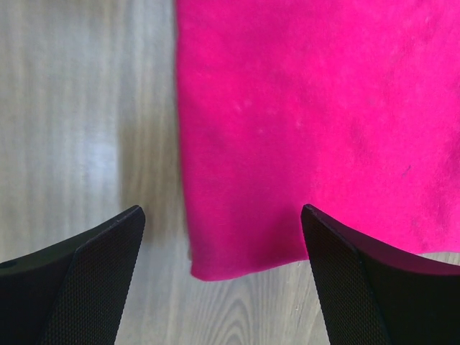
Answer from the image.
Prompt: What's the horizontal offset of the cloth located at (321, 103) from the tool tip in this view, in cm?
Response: 5.5 right

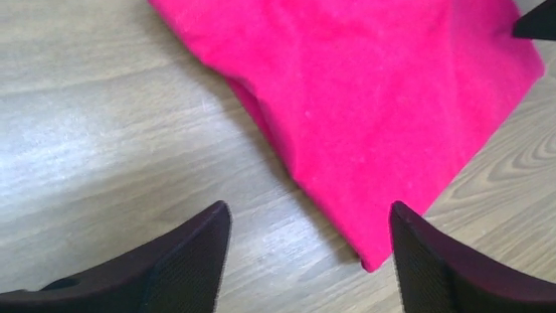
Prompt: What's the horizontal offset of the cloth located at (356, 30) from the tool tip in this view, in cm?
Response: 2.8 right

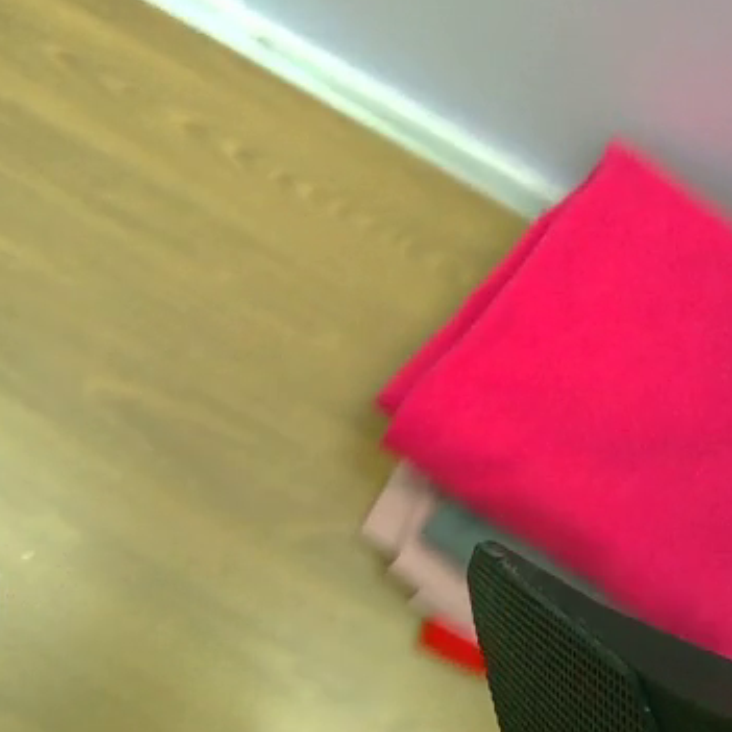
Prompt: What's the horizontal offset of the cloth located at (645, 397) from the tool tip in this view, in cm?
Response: 18.4 right

